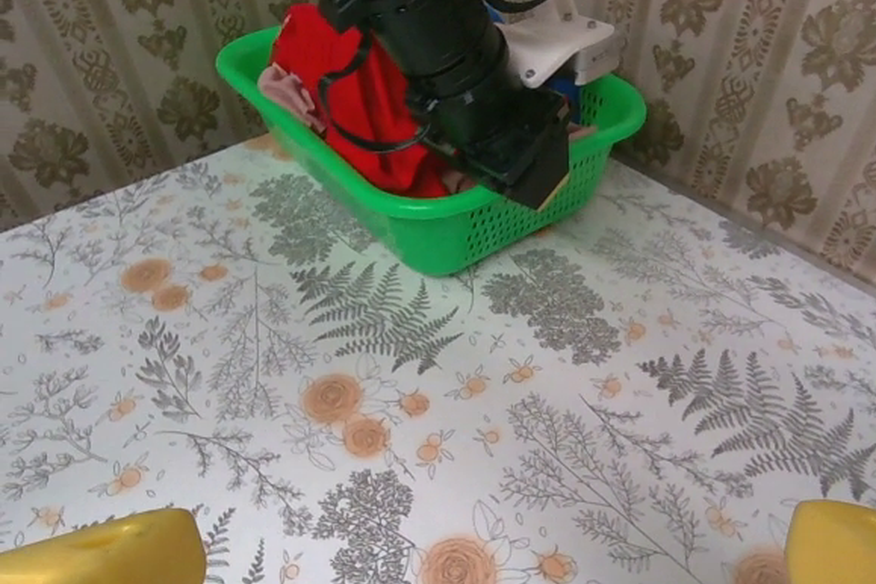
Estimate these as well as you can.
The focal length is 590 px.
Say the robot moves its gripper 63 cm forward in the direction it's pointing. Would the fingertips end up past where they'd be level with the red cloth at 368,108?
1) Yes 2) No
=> 1
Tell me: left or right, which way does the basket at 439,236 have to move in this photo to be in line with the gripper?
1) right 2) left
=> 1
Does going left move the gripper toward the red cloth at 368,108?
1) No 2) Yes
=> 2
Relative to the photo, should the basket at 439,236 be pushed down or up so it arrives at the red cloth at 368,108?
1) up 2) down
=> 1
